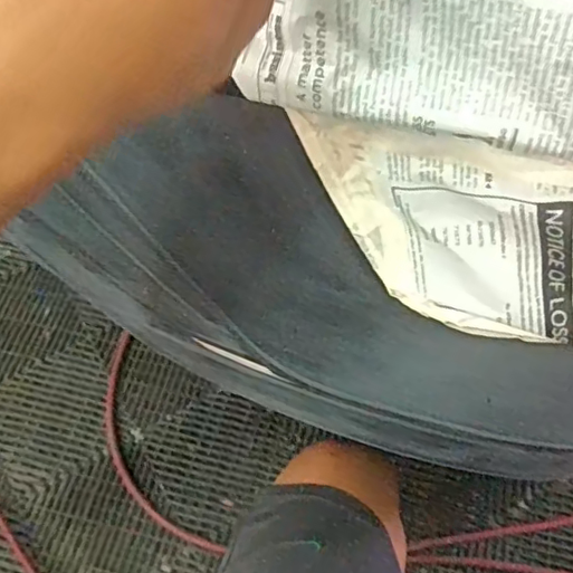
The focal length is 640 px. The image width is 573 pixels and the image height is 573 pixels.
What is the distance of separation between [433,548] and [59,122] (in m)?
0.891

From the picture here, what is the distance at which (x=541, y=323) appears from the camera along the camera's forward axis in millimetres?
400

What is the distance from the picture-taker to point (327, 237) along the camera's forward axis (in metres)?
0.421

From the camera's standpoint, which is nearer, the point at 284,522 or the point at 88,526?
the point at 284,522

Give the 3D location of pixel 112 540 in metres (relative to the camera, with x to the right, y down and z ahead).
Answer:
(-0.259, 0.378, 0.951)

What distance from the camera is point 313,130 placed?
36.4 centimetres

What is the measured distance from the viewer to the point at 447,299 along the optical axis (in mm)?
417

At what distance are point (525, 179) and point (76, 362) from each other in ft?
3.081

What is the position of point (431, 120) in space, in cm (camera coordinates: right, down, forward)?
(6.9, -7.9, 30.2)

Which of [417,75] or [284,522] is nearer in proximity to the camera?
[417,75]

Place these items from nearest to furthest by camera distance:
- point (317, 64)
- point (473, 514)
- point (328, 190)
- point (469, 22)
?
point (469, 22)
point (317, 64)
point (328, 190)
point (473, 514)

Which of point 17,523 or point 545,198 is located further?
point 17,523

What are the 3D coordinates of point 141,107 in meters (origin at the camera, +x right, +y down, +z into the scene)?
(-0.049, -0.060, 0.218)

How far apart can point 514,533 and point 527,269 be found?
0.694 meters

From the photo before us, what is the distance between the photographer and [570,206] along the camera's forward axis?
0.327 metres

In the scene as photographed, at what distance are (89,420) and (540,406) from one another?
0.787 m

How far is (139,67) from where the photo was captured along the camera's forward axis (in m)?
0.200

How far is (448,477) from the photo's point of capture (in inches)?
38.18

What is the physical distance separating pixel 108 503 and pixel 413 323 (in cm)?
71.2

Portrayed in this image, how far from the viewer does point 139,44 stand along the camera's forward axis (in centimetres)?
19.5

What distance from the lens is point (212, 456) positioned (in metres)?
1.005

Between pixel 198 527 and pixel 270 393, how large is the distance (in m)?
0.474

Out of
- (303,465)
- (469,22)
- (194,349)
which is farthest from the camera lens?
(303,465)
